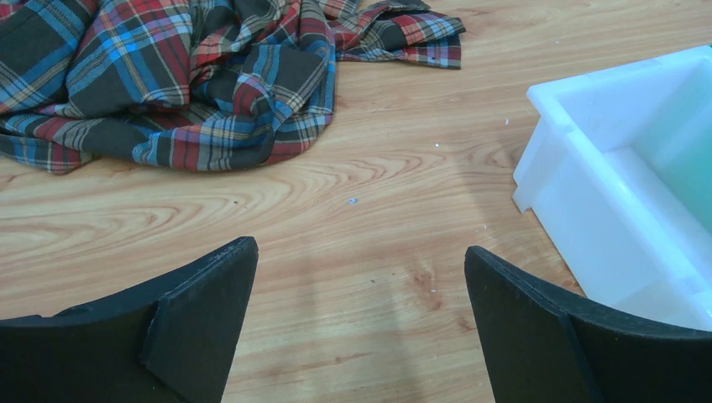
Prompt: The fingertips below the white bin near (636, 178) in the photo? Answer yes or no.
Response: Yes

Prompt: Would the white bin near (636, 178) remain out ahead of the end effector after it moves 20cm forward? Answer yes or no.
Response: No

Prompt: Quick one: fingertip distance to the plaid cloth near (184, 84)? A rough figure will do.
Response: 21cm

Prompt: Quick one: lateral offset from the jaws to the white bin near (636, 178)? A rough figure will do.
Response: 20cm to the right

